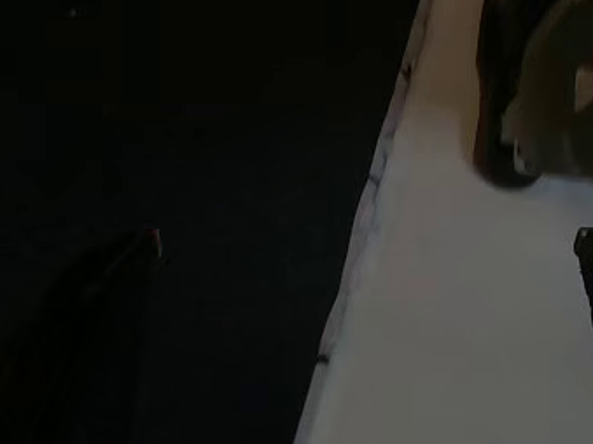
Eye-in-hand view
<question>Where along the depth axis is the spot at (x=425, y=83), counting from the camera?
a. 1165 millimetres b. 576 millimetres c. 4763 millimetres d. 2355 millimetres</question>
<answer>b.</answer>
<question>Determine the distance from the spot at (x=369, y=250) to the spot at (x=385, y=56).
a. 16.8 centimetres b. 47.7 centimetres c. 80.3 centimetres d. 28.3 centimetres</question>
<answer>a.</answer>
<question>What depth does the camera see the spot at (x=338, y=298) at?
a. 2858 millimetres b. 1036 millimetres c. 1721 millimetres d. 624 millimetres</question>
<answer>d.</answer>
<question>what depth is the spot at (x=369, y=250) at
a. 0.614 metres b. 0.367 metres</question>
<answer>a.</answer>
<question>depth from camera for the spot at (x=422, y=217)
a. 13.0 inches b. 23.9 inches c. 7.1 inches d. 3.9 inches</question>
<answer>b.</answer>
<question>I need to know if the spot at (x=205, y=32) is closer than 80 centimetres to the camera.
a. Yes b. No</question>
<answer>a.</answer>
